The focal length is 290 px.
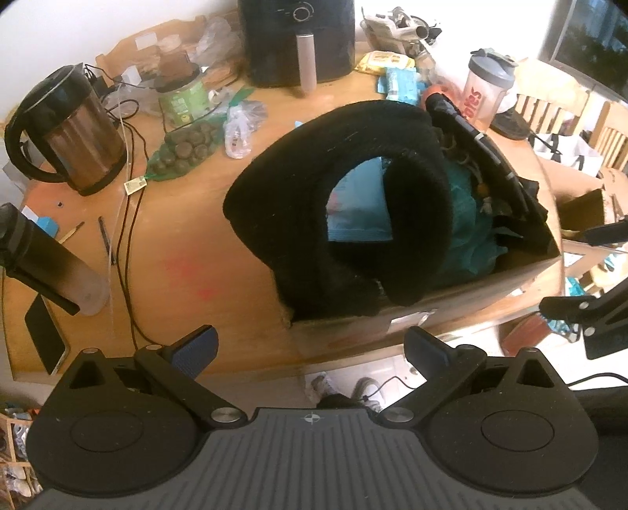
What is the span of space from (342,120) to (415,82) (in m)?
0.57

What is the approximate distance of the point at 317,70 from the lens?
0.51m

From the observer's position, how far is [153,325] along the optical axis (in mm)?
341

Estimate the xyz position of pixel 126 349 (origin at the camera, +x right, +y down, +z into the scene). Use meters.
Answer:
(-0.252, 0.122, 0.326)

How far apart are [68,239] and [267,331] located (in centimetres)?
42.9

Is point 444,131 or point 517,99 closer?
point 444,131

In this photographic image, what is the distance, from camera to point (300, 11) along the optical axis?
38.2 cm

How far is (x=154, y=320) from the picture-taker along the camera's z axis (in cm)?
34.4

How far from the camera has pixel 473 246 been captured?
192 mm

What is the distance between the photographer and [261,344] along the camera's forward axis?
331 millimetres

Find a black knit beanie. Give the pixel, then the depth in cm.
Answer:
[314, 188], 10.6 cm

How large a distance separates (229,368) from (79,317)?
0.883 feet

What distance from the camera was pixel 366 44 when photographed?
1.993 feet

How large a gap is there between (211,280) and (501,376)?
0.35 m

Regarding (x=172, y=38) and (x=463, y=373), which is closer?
(x=463, y=373)

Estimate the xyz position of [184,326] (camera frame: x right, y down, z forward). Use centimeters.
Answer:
(-16.2, 8.4, 34.0)

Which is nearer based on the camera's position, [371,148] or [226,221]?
[371,148]

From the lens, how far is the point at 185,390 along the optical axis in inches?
2.59
